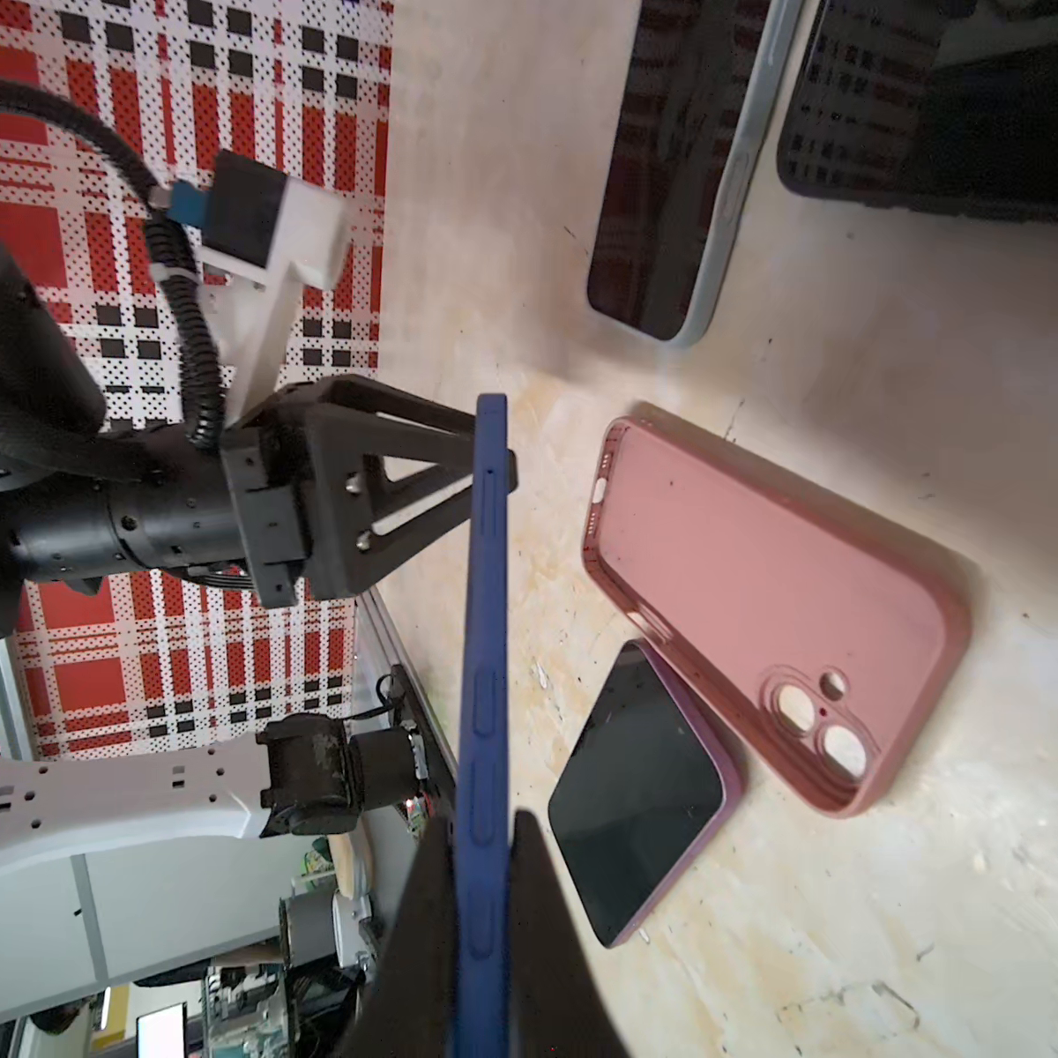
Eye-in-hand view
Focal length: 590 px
The true width of the phone case located at (x=782, y=597) is 8.3 centimeters.
